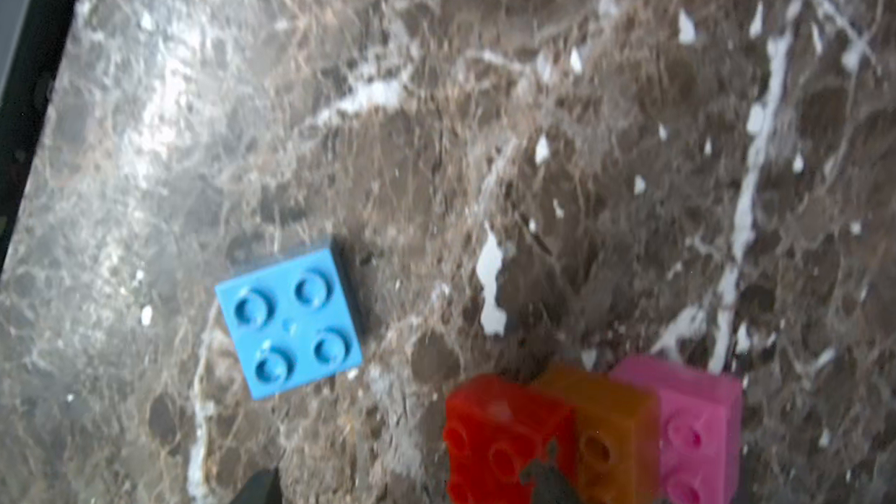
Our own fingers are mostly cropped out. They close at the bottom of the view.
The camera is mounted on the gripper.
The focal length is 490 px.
Tell me which way, left or right, the TCP should go for the light blue brick near (284, 305).
To grasp the light blue brick near (284, 305), the jaws have to slide left.
Point the gripper at the light blue brick near (284, 305): going by the camera picture, up or down?
Seen from the hand camera, aiming at the light blue brick near (284, 305) calls for a shift up.
What is the forward (approach-axis) distance from the jaw tips to the orange brick near (616, 410)?
The gripper's remaining advance to be level with the orange brick near (616, 410) is 0.034 metres.
In this image, how far are the gripper's fingertips from the pink brick near (699, 398)?
The Euclidean distance from the gripper fingertips to the pink brick near (699, 398) is 0.091 metres.
The orange brick near (616, 410) sits on which side of the fingers, left or right?
In the photo, the orange brick near (616, 410) is found to the right of the gripper.
